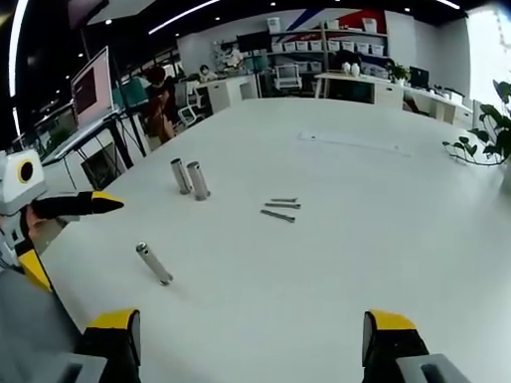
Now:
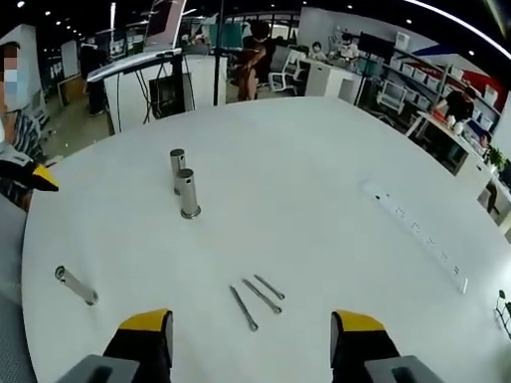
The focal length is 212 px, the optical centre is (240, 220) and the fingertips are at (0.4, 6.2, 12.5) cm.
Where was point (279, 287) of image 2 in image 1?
[291, 197]
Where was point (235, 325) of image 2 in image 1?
[275, 226]
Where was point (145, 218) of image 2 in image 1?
[173, 215]
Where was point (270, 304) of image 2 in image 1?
[291, 206]
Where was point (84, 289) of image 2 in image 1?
[160, 269]
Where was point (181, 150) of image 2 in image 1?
[178, 159]
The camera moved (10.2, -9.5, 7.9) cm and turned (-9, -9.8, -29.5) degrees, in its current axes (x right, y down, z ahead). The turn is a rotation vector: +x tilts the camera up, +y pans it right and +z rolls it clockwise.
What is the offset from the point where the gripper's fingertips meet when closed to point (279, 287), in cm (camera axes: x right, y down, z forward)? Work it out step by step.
Same point in image 1: (291, 197)
Lens distortion: small
With the camera's turn undone = (291, 197) rotated by (9, 9.8, 29.5) degrees = (345, 202)
Disparity in y = 202 - 287 = -85 px
Pixels from centre = 202 - 220 = -18 px
Depth = (focal length * move down - pixels from centre * move ahead) / disparity = (212 * (-9.5) - (-18) * 7.9) / (-85) = (-2014 - (-142.2)) / (-85) = -1871.8 / (-85) = 22.0 cm
Right of the camera ~ 4.3 cm
Down from the camera ~ 7.3 cm
From the fingertips = (right, down, depth) - fingertips = (4.3, 7.3, 22.0) - (0.4, 6.2, 12.5) = (3.9, 1.1, 9.5) cm
Between the fingers? no
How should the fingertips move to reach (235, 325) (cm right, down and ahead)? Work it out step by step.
Same point in image 1: (275, 226)
Lens distortion: too large to triangulate
Estimated depth ~ 18.2 cm
Right of the camera ~ -0.5 cm
Down from the camera ~ 9.9 cm
From the fingertips = (right, down, depth) - fingertips = (-0.5, 9.9, 18.2) - (0.4, 6.2, 12.5) = (-0.9, 3.7, 5.7) cm
Between the fingers? no
